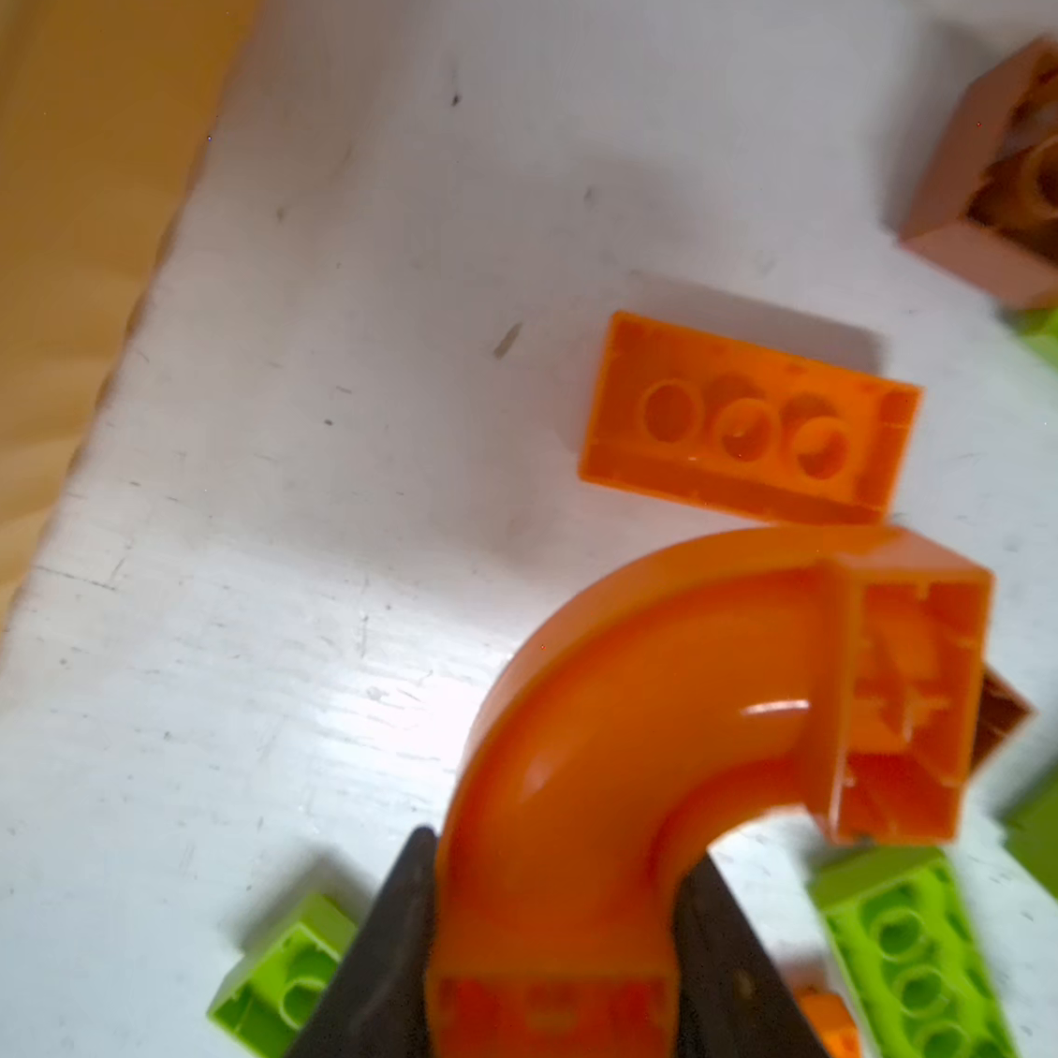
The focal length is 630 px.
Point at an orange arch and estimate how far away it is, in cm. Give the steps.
Pixel: (762, 669)
Opposite edges: (461, 778), (956, 824)
Size in pixels = √((956 − 461)² + (824 − 778)²) = 497 px
Physical size ≈ 5.7 cm
Distance from the camera = focal length × physical size ÷ size in pixels = 630 × 5.7 ÷ 497 = 7.2 cm
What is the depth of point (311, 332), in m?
0.133
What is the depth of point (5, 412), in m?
0.098
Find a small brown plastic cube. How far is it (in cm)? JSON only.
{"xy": [1055, 151], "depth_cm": 11.5}
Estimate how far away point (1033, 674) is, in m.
0.150
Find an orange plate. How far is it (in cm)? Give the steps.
Pixel: (756, 432)
Opposite edges: (596, 394), (899, 469)
Size in pixels = √((899 − 596)² + (469 − 394)²) = 312 px
Physical size ≈ 6.4 cm
Distance from the camera = focal length × physical size ÷ size in pixels = 630 × 6.4 ÷ 312 = 12.9 cm
